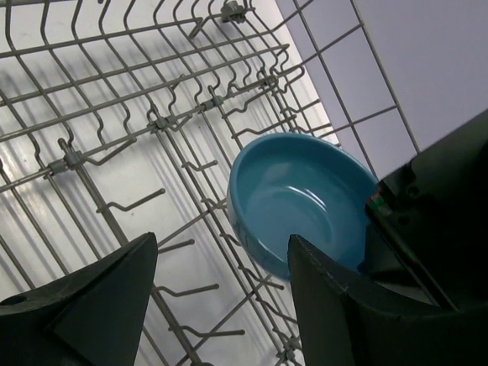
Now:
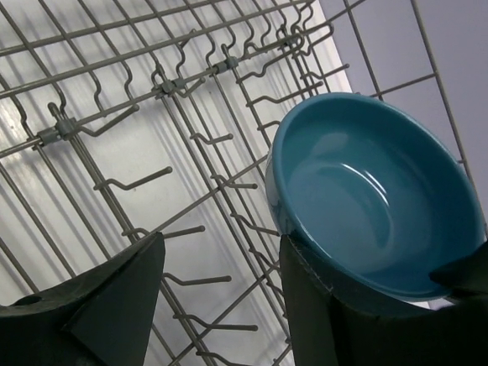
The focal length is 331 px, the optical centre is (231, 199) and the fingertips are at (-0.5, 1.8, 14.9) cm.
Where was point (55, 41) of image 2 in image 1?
[64, 87]
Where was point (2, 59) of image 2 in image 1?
[19, 103]
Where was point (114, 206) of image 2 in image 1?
[114, 228]
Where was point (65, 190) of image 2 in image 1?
[71, 213]
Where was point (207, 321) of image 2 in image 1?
[200, 330]
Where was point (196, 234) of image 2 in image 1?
[187, 249]
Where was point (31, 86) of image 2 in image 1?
[44, 125]
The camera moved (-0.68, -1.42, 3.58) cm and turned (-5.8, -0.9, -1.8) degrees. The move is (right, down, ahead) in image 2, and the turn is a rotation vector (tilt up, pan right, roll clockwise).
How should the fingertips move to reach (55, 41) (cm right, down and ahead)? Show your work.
Same point in image 1: (64, 87)
Lens distortion: small
Corrected for the turn = (64, 87) rotated by (5.8, 0.9, 1.8) degrees = (68, 44)
Disparity in x = 68 - 55 = 13 px
Pixels from centre = 68 - 231 = -163 px
Depth = (focal length × move right - pixels from centre × move ahead) / disparity = (331 × (-0.68) - (-163) × 3.58) / 13 = (-225.08 - (-583.54)) / 13 = 358.46 / 13 = 27.6 cm
Right of the camera ≈ -14.9 cm
Down from the camera ≈ -13.4 cm
From the fingertips = (right, down, depth) - fingertips = (-14.9, -13.4, 27.6) - (-0.5, 1.8, 14.9) = (-14.4, -15.2, 12.7) cm
If I closed now, would that point be between the fingertips? no
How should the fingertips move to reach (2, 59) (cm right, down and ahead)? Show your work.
Same point in image 1: (19, 103)
Lens distortion: small
Corrected for the turn = (19, 103) rotated by (5.8, 0.9, 1.8) degrees = (22, 60)
Disparity in x = 22 - 2 = 20 px
Pixels from centre = 22 - 231 = -209 px
Depth = (focal length × move right - pixels from centre × move ahead) / disparity = (331 × (-0.68) - (-209) × 3.58) / 20 = (-225.08 - (-748.22)) / 20 = 523.14 / 20 = 26.2 cm
Right of the camera ≈ -18.4 cm
Down from the camera ≈ -11.2 cm
From the fingertips = (right, down, depth) - fingertips = (-18.4, -11.2, 26.2) - (-0.5, 1.8, 14.9) = (-17.9, -13.0, 11.3) cm
If I closed now, would that point be between the fingertips? no
